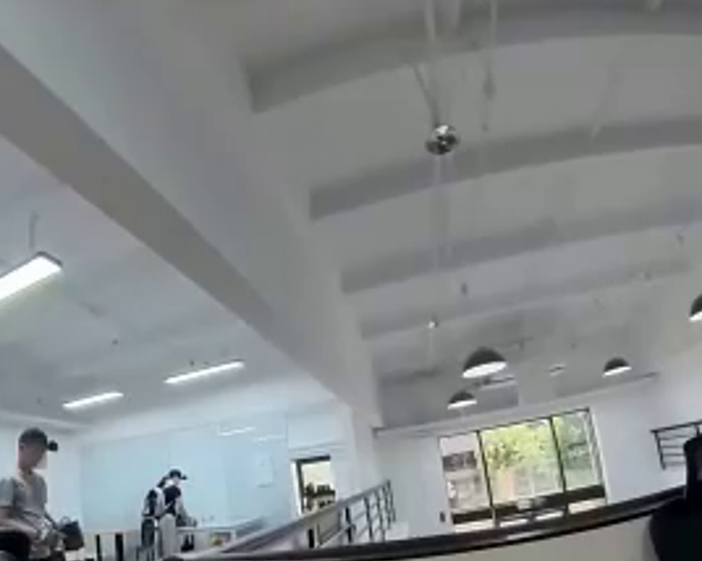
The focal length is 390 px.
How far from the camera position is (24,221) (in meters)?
2.968

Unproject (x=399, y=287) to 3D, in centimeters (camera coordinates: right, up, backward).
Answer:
(67.1, -8.1, -559.9)

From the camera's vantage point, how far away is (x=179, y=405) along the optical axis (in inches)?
233.86

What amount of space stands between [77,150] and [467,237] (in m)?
4.646

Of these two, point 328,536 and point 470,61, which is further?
point 470,61

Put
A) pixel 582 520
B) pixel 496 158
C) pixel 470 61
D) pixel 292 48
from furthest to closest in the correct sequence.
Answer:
pixel 496 158
pixel 470 61
pixel 292 48
pixel 582 520

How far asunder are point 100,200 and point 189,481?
5.490 meters

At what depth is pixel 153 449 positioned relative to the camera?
17.897ft

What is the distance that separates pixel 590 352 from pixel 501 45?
6134 mm

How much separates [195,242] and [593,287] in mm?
6370

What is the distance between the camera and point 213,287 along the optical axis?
184.4 cm

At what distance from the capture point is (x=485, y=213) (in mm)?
4707

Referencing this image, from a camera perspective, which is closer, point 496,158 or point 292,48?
point 292,48

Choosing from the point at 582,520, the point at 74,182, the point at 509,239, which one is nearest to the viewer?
the point at 582,520

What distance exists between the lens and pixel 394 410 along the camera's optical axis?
7125 millimetres

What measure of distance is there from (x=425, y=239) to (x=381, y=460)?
3.939 meters

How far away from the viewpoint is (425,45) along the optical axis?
2547 mm

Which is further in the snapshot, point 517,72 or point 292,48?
point 517,72

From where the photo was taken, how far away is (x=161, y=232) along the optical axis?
140.5 cm

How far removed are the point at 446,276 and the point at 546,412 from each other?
3166mm

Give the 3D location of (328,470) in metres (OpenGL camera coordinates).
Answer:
(-0.300, -3.007, -5.813)

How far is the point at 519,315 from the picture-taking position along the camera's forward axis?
6.849 meters

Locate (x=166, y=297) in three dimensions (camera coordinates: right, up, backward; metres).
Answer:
(-2.306, -0.139, -4.681)
